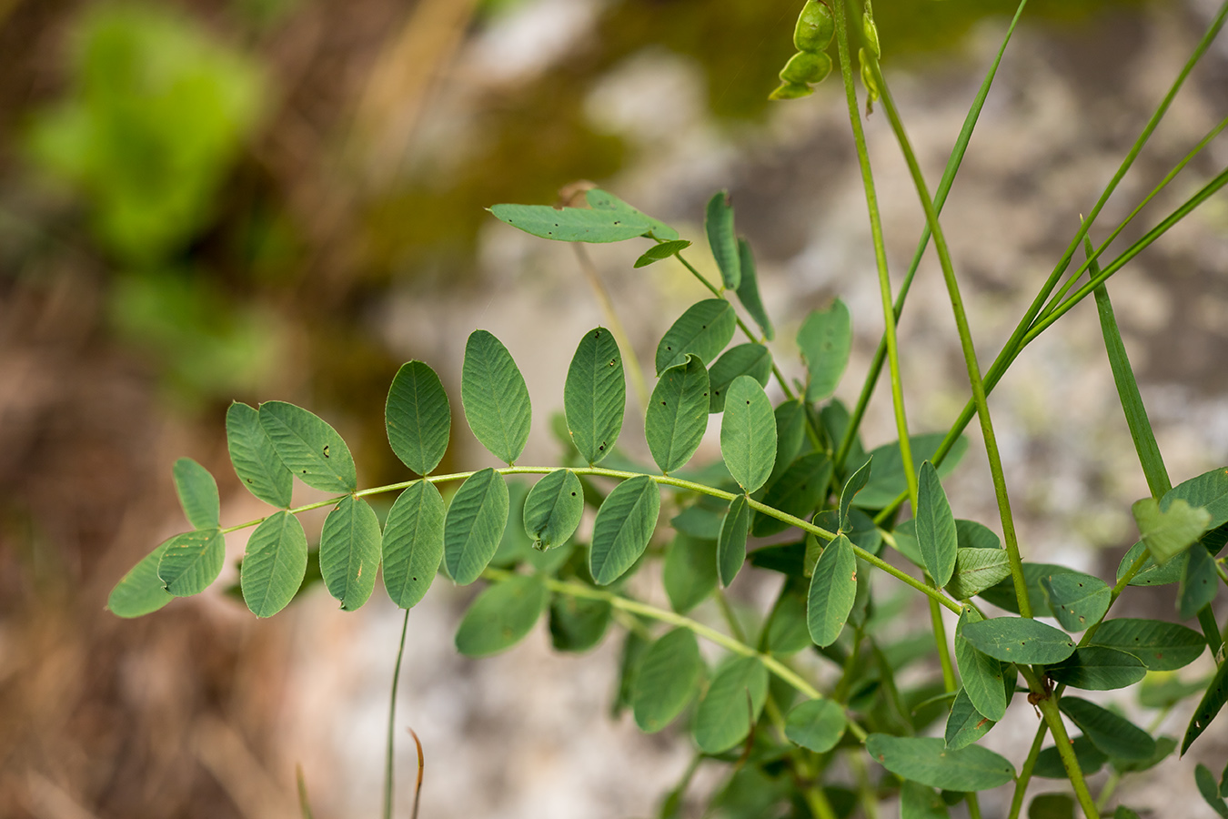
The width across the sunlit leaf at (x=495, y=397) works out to 0.01m.
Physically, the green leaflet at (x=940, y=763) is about 0.02m in length.
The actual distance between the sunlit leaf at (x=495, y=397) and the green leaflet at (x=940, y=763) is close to 0.09m.
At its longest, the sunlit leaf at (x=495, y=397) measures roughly 0.02m.
